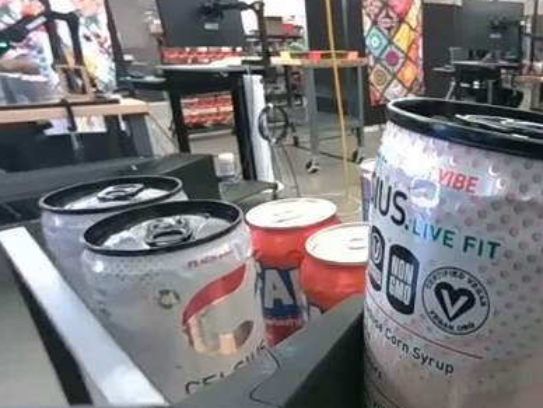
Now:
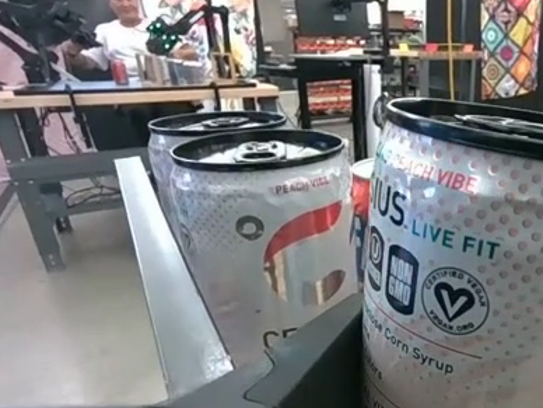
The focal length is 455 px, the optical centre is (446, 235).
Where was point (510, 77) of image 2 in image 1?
[397, 83]
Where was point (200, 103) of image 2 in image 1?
[48, 122]
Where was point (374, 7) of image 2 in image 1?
[249, 15]
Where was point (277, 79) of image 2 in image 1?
[144, 92]
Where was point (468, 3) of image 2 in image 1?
[348, 9]
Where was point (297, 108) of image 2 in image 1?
[170, 122]
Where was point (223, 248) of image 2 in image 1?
[143, 318]
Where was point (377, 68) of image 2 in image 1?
[258, 78]
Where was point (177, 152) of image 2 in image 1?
[86, 237]
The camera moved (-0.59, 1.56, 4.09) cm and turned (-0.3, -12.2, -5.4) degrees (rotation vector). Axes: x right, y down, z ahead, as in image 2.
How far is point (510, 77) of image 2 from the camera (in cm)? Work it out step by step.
In image 1: (397, 83)
Lens distortion: small
Corrected for the turn = (397, 83) rotated by (0.3, 12.2, 5.4) degrees = (509, 80)
Disparity in y = 80 - 77 = 3 px, too small to triangulate
Depth by eye ≈ 576.2 cm
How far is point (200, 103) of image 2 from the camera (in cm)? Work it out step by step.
In image 1: (48, 122)
Lens distortion: too large to triangulate
Depth by eye ≈ 258.3 cm
